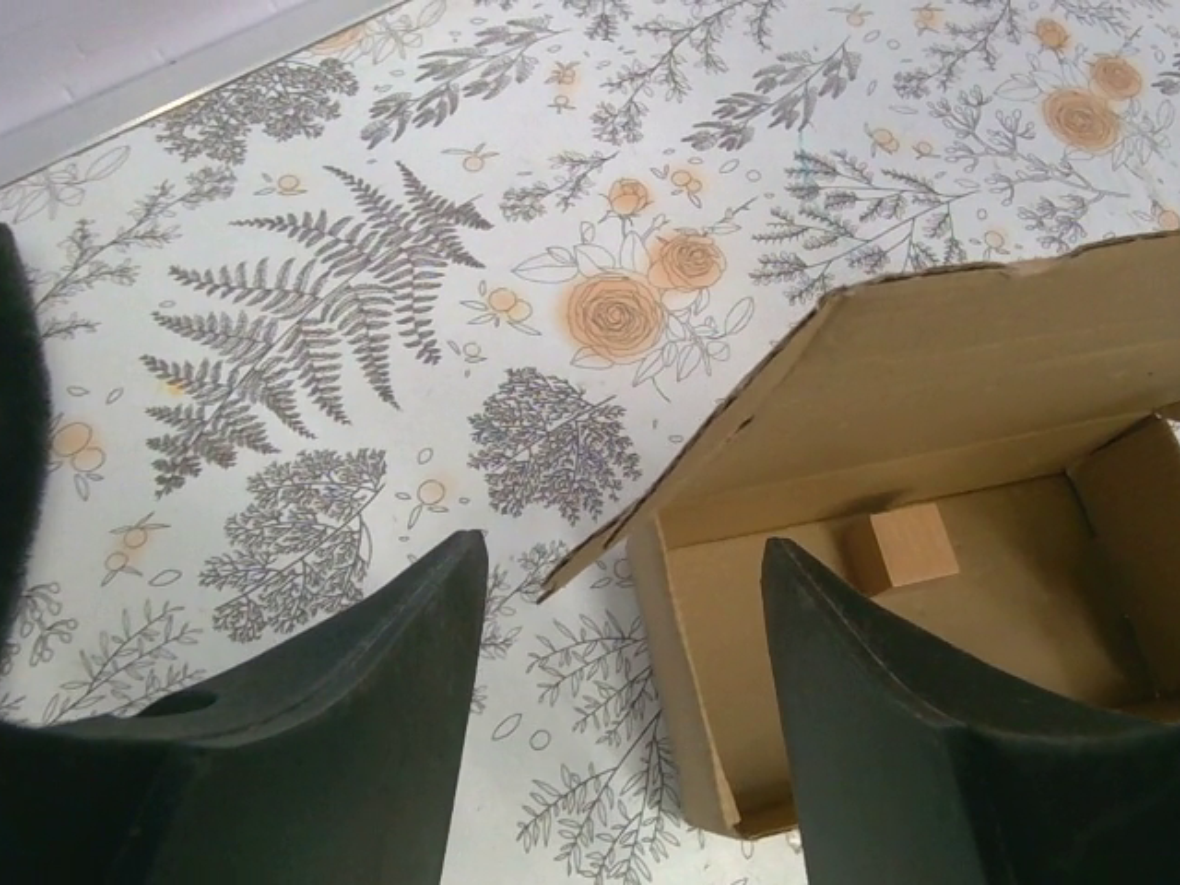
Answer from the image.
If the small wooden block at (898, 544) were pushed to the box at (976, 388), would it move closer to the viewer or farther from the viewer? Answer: closer
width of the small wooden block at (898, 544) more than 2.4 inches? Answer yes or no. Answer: no
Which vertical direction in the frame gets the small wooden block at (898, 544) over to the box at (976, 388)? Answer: up
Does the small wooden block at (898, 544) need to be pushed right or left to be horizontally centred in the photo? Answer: left
